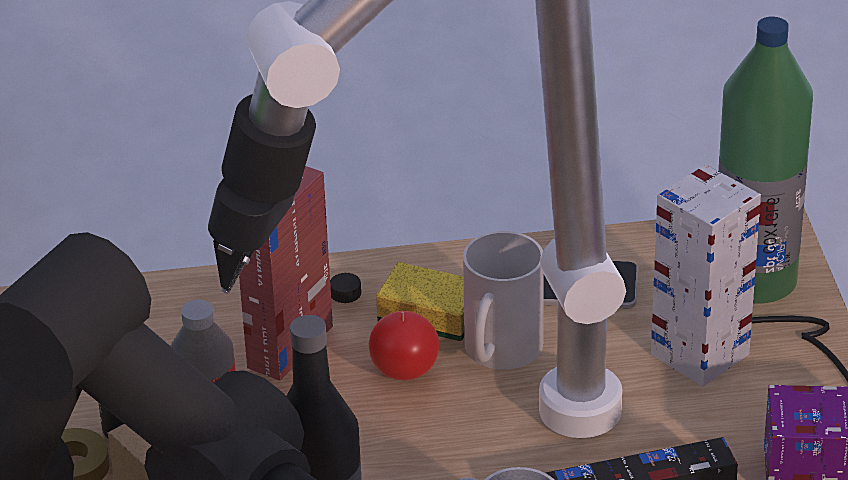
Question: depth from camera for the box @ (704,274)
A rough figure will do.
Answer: The box @ (704,274) sits about 8 feet away.

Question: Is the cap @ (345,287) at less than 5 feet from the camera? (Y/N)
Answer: N

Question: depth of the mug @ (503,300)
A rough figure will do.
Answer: That's 8 feet.

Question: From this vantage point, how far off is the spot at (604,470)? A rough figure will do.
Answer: About 8 feet.

